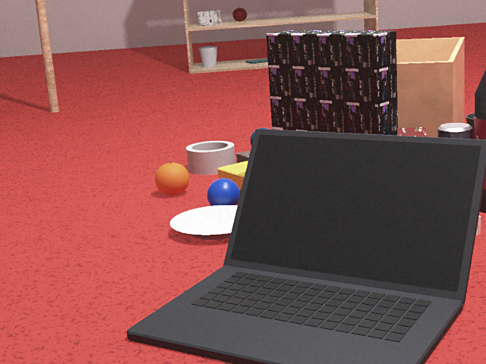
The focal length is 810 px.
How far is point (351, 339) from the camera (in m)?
0.859
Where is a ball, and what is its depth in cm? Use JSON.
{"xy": [223, 192], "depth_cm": 134.3}
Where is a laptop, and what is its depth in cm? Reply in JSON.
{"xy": [336, 253], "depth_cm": 102.6}
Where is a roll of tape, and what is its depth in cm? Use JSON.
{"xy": [209, 158], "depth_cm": 161.5}
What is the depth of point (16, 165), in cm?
182.5
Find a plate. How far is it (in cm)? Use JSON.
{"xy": [206, 222], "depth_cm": 131.0}
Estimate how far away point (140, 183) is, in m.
1.593
